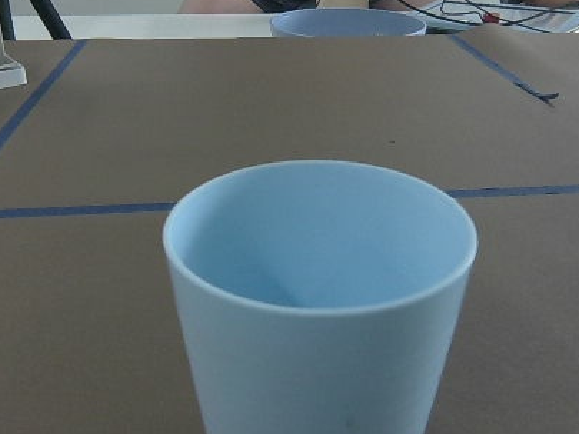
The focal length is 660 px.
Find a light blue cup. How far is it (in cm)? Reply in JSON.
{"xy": [319, 271], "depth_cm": 20.7}
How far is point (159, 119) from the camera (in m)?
0.484
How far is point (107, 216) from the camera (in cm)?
34.6
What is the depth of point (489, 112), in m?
0.508
